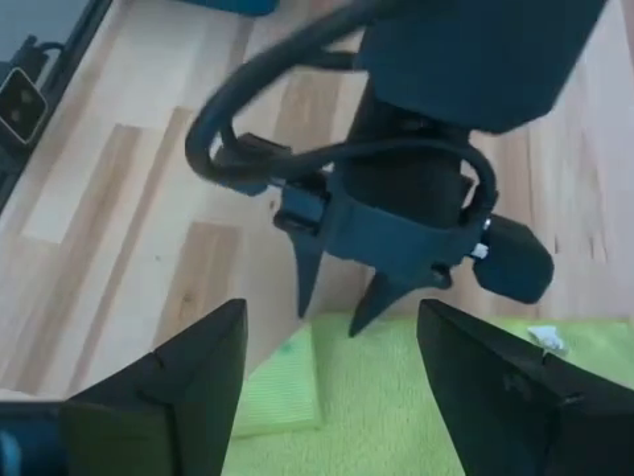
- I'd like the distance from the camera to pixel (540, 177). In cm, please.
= 35.3
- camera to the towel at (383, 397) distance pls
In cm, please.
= 27.5
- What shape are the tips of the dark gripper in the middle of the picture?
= Pointed and tapered
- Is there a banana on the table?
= No, there isn't
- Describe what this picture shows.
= A dark robot arm with a pointed gripper and a looping black cable reaches over a light green cloth on a wooden surface, with two dark gripper fingers in the foreground.
